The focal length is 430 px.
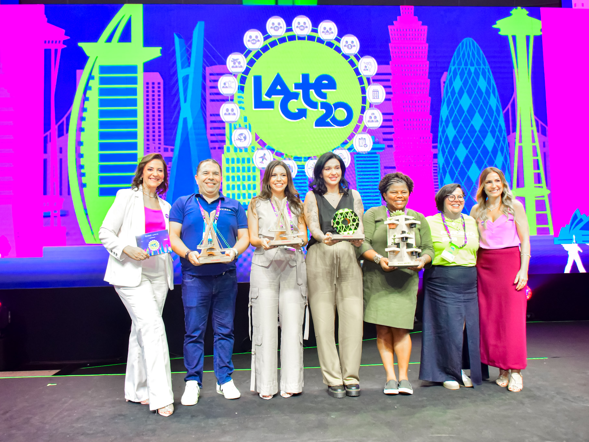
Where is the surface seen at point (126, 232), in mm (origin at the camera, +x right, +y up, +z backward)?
(-1092, -78, -2800)

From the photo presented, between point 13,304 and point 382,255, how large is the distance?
377 cm

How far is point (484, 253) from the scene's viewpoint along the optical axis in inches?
127

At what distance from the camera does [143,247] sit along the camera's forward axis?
8.95ft

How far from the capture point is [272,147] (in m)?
4.38

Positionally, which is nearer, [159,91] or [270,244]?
[270,244]

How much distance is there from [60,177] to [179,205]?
193 cm

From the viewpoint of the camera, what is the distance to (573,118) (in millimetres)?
4733

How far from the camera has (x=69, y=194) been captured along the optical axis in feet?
13.7

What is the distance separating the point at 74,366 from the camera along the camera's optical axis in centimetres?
420

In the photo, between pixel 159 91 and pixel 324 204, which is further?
pixel 159 91

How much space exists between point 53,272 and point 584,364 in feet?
16.0

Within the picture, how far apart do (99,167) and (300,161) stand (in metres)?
1.99

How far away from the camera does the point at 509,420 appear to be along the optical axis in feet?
8.46

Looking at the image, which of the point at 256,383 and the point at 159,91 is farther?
the point at 159,91

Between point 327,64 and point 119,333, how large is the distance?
11.5ft

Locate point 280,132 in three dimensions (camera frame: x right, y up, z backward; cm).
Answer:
(-15, 90, -440)

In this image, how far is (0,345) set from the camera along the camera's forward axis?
405cm

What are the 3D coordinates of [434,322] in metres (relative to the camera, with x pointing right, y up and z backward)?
(1.02, -0.74, -3.14)

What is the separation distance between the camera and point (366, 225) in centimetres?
311

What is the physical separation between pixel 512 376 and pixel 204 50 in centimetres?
396
